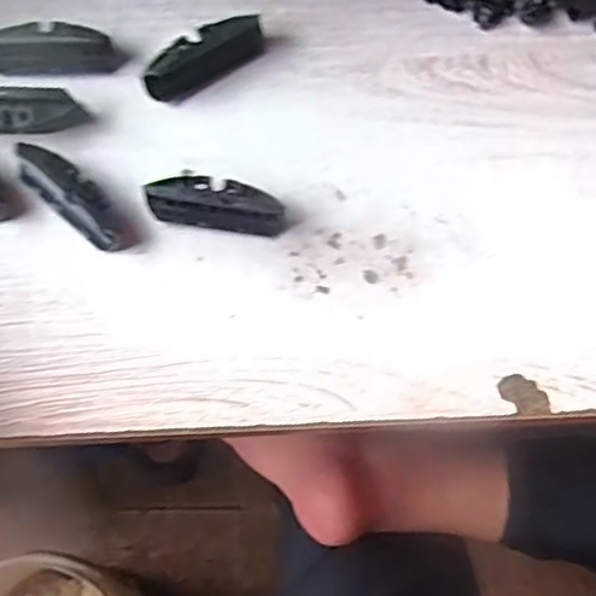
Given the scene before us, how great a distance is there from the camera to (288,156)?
1.324ft

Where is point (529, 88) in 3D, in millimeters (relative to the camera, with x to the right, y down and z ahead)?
(127, -113, 418)

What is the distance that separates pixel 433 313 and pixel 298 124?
0.127 metres

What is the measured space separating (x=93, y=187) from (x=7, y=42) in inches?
3.66

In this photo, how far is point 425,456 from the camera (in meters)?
0.536

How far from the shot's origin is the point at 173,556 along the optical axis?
109.1 cm

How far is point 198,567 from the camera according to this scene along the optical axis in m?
1.095

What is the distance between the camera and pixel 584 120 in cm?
41.3

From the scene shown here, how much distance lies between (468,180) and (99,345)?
0.213 metres

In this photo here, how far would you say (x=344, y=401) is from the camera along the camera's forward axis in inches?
14.23

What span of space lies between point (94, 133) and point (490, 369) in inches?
9.60

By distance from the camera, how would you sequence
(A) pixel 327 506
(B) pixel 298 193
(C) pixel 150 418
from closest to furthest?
(C) pixel 150 418, (B) pixel 298 193, (A) pixel 327 506

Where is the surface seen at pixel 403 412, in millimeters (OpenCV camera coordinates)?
(53, 58, 360)

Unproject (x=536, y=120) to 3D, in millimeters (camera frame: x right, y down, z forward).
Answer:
(130, -95, 412)

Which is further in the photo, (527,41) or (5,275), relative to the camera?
(527,41)

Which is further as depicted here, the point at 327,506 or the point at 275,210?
the point at 327,506

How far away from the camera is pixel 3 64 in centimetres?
40.9

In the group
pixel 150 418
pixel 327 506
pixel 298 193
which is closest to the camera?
pixel 150 418

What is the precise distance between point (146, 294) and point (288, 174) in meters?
0.100

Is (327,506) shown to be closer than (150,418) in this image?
No

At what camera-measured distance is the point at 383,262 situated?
0.387 metres

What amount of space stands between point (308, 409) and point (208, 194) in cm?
11.9

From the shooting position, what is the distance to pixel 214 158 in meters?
0.400
